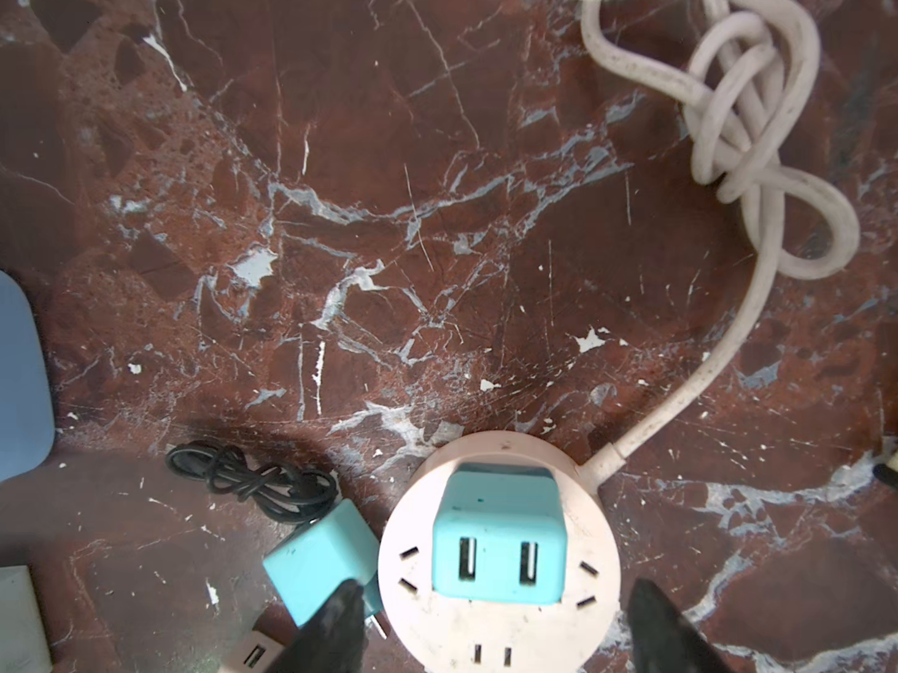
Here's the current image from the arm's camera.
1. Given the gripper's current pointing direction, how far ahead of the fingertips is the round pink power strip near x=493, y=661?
About 42 mm, forward only.
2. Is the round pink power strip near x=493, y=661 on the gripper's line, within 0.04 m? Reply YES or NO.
NO
